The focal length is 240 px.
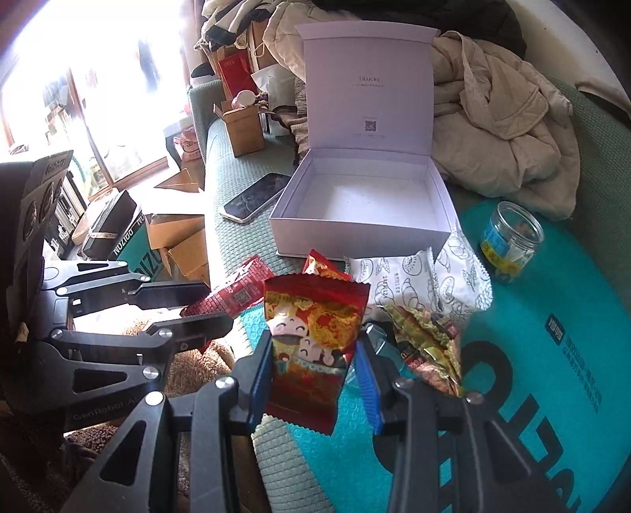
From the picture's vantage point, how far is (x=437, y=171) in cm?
32.0

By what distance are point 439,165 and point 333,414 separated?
1.409ft

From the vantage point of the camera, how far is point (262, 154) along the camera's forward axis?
533 mm

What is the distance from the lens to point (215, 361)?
209 mm

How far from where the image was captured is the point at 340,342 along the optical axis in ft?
0.35

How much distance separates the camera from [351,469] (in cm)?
15.1

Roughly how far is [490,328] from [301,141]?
489mm

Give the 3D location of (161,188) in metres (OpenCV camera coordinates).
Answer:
(-0.562, -0.313, 0.735)

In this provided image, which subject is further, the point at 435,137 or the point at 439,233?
the point at 435,137

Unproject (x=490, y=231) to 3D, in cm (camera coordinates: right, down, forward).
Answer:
(21.5, -5.1, 23.5)

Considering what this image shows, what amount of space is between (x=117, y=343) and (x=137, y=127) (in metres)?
2.69

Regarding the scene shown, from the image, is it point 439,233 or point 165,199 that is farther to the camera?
point 165,199

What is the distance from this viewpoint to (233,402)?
7.1 centimetres

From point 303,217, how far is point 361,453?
0.31 m

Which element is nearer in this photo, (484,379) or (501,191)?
(484,379)

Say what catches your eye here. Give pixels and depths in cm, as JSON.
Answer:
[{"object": "green-gold wrapper", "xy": [426, 334], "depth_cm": 16.9}, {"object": "open white box", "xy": [367, 205], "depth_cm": 36.0}, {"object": "red cartoon snack packet", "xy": [310, 347], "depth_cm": 10.7}]

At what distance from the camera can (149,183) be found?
5.169 ft

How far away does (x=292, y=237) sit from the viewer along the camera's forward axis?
28.3 centimetres
